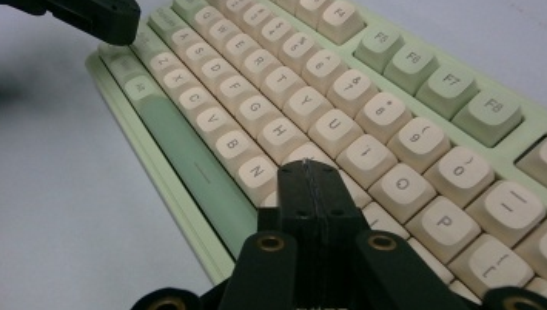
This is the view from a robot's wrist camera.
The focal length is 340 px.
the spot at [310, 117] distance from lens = 0.149 m
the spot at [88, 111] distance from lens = 0.223 m
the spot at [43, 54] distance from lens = 0.269 m
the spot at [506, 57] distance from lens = 0.185 m
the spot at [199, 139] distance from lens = 0.160 m
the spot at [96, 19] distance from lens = 0.171 m
